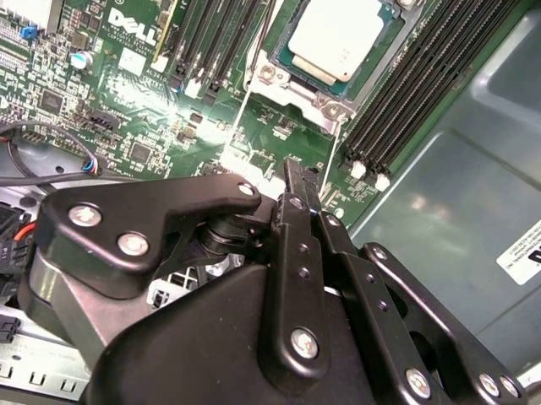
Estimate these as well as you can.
Operator: Give the depth of the cpu cover at (304, 84) relative to the camera.
A. 41 cm
B. 85 cm
C. 20 cm
D. 10 cm
Robot: C
Operator: between the spot at pixel (213, 260) and the spot at pixel (20, 360) which is further from camera
A. the spot at pixel (20, 360)
B. the spot at pixel (213, 260)
Robot: A
Operator: I want the one farther from the camera, the spot at pixel (491, 256) or the spot at pixel (86, 107).
A. the spot at pixel (491, 256)
B. the spot at pixel (86, 107)
Robot: B
Operator: Estimate the depth separation of the spot at pixel (390, 174) relative to the spot at pixel (474, 245).
A. 3 cm
B. 6 cm
C. 9 cm
D. 4 cm
Robot: B
Operator: Between the spot at pixel (213, 260) and the cpu cover at (304, 84), what's the distance?
A. 13 cm
B. 6 cm
Robot: A
Operator: How far is the spot at pixel (474, 245) away from the spot at pixel (20, 360)?
A. 17 cm
B. 27 cm
C. 41 cm
Robot: B
Operator: How far from the camera would you say the spot at pixel (499, 272) is?
A. 5 cm
B. 3 cm
C. 9 cm
D. 15 cm
Robot: D
